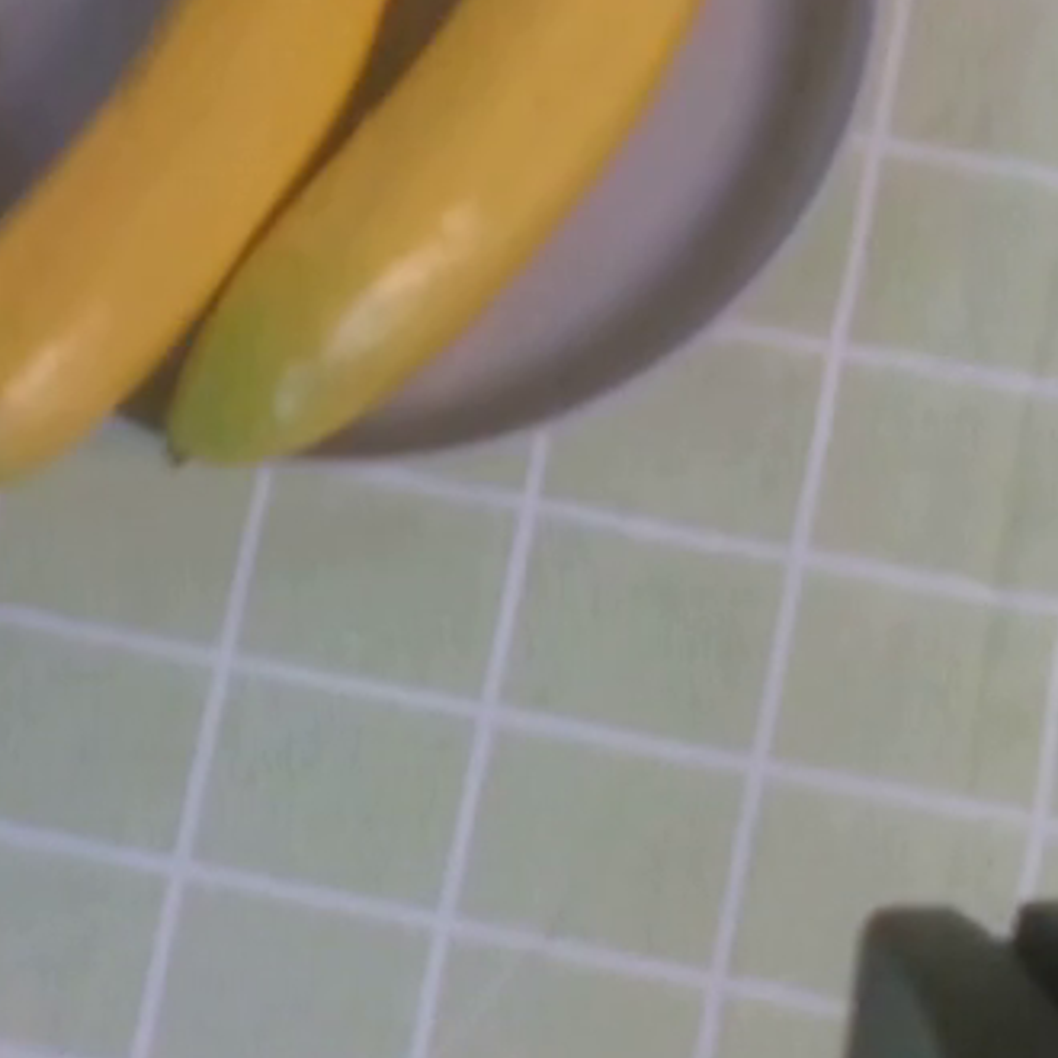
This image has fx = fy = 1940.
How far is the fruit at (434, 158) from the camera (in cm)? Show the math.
Real size ≈ 3.4 cm
Opposite edges: (372, 113), (542, 238)
Size in pixels = sqrt((542 - 372)^2 + (238 - 113)^2) = 211 px
Depth = focal length * real size / size in pixels = 1940 * 3.4 / 211 = 31.3 cm
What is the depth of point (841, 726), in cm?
34.7
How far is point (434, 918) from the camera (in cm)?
34.8
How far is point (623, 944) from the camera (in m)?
0.347
